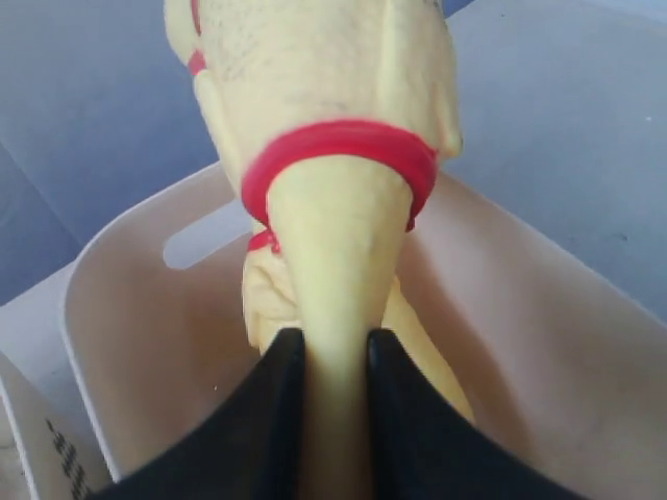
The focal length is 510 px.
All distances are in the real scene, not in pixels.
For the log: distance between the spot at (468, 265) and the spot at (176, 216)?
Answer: 15.0cm
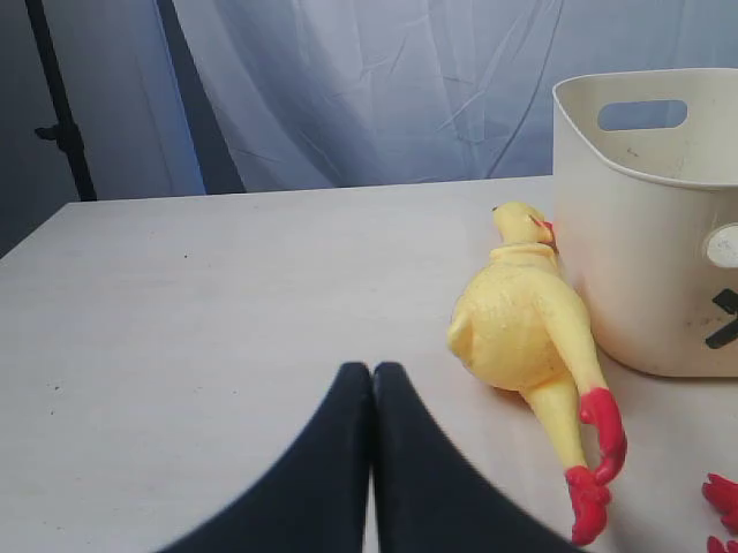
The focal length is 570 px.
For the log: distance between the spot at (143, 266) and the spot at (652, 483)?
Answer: 47.6cm
